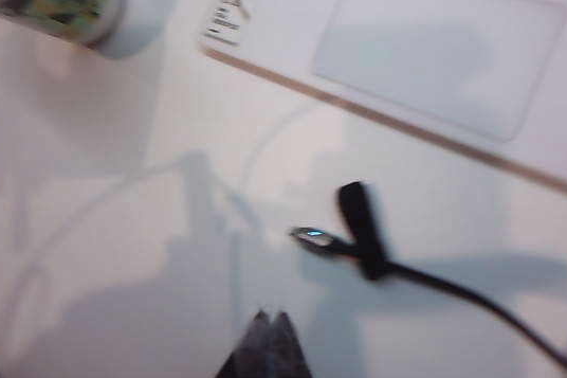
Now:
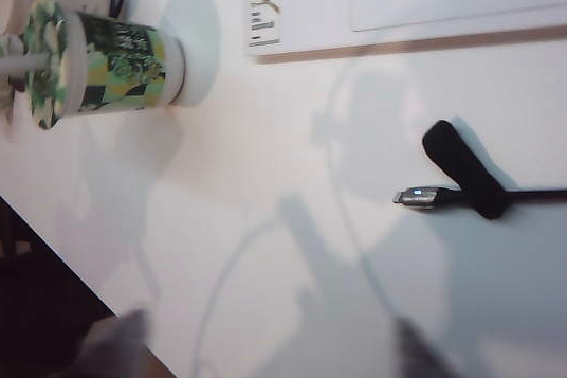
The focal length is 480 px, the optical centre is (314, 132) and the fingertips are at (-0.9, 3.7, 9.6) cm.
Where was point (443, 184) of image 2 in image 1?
[341, 235]
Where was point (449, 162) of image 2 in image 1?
[354, 218]
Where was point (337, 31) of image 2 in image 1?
[297, 65]
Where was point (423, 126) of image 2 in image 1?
[342, 179]
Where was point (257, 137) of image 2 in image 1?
[173, 119]
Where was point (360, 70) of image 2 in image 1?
[302, 106]
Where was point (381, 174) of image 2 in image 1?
[287, 204]
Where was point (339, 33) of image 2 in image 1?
[297, 67]
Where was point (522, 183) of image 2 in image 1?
[405, 260]
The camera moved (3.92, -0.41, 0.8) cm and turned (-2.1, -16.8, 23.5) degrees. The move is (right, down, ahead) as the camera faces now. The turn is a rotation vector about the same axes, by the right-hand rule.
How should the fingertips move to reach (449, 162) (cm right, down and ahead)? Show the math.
Match in image 1: (354, 218)
Lens distortion: small
Without the rotation = (354, 218) rotated by (2.1, 16.8, -23.5) degrees = (530, 152)
Parallax in x = 530 - 449 = 81 px
Pixels from centre = 530 - 314 = 216 px
Depth = (focal length × move right - pixels from centre × move ahead) / parallax = (480 × 3.92 - 216 × 0.8) / 81 = (1881.6 - 172.8) / 81 = 1708.8 / 81 = 21.1 cm
Right of the camera = (x - centre x) × depth / focal length = (449 - 314) × 21.1 / 480 = 5.9 cm
Down from the camera = (y - centre y) × depth / focal length = (162 - 132) × 21.1 / 480 = 1.3 cm
Offset = (right, down, depth) - fingertips = (5.9, 1.3, 21.1) - (-0.9, 3.7, 9.6) = (6.8, -2.4, 11.5) cm
Between the fingers? no
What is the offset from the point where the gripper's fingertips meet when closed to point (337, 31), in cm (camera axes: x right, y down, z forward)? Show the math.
Match in image 1: (297, 65)
Lens distortion: small
Without the rotation = (297, 65) rotated by (2.1, 16.8, -23.5) degrees = (406, 29)
Parallax in x = 406 - 337 = 69 px
Pixels from centre = 406 - 314 = 92 px
Depth = (focal length × move right - pixels from centre × move ahead) / parallax = (480 × 3.92 - 92 × 0.8) / 69 = (1881.6 - 73.6) / 69 = 1808 / 69 = 26.2 cm
Right of the camera = (x - centre x) × depth / focal length = (337 - 314) × 26.2 / 480 = 1.3 cm
Down from the camera = (y - centre y) × depth / focal length = (31 - 132) × 26.2 / 480 = -5.5 cm
Offset = (right, down, depth) - fingertips = (1.3, -5.5, 26.2) - (-0.9, 3.7, 9.6) = (2.2, -9.2, 16.6) cm
Between the fingers? no
